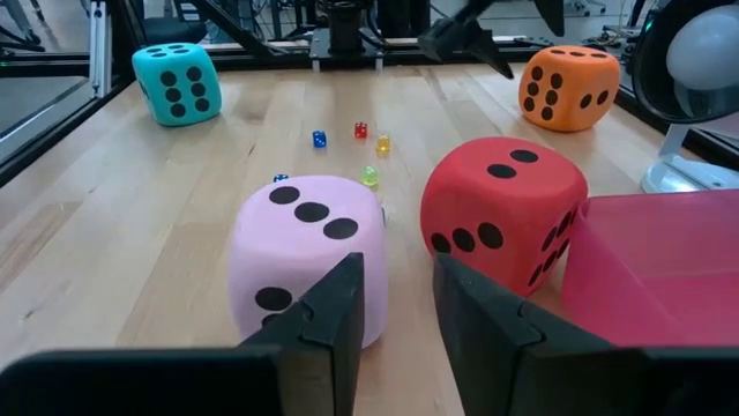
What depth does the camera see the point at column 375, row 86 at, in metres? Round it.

around 0.58 metres

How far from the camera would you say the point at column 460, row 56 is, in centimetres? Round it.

around 66 centimetres

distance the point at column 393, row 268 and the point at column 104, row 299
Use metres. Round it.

around 0.20 metres

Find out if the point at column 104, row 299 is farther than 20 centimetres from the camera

yes

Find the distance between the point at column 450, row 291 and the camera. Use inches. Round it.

around 4 inches

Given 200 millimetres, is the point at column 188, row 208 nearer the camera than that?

no

